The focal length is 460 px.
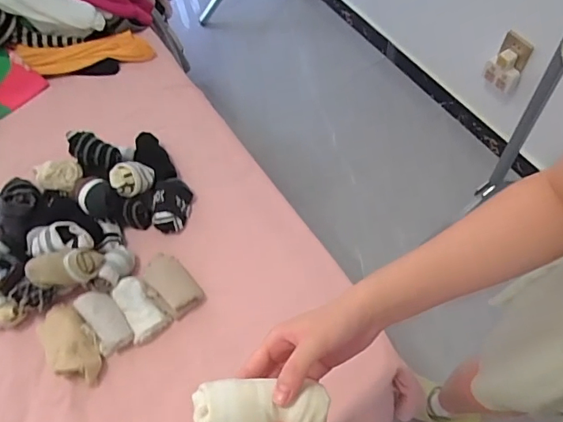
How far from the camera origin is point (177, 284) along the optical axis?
751mm

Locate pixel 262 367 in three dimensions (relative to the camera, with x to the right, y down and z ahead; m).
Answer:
(-0.015, 0.129, 0.377)

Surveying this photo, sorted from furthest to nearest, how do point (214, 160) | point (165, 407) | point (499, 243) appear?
point (214, 160), point (165, 407), point (499, 243)

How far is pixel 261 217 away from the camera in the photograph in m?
0.850

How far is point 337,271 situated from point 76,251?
1.371 ft

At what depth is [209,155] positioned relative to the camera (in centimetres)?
92.4

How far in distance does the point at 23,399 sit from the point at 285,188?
4.496 ft

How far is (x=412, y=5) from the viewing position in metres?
1.316

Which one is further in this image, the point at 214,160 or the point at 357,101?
the point at 357,101

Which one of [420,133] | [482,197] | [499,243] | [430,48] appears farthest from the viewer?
[420,133]

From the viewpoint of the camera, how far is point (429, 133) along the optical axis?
193.1 cm

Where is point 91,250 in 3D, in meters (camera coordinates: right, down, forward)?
(-0.301, 0.063, 0.739)

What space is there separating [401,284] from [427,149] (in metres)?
1.673

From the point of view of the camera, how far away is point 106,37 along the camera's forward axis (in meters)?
1.064

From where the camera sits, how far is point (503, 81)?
1300 mm

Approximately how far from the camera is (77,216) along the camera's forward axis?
0.814 m

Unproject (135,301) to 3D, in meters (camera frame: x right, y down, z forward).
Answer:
(-0.231, 0.144, 0.735)

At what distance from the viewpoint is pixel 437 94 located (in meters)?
1.643

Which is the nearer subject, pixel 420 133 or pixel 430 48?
pixel 430 48

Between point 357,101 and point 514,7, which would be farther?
point 357,101

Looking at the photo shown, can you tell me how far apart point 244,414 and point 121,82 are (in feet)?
2.941

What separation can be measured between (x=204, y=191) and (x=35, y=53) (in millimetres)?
513

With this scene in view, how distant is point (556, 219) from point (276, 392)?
0.846 ft
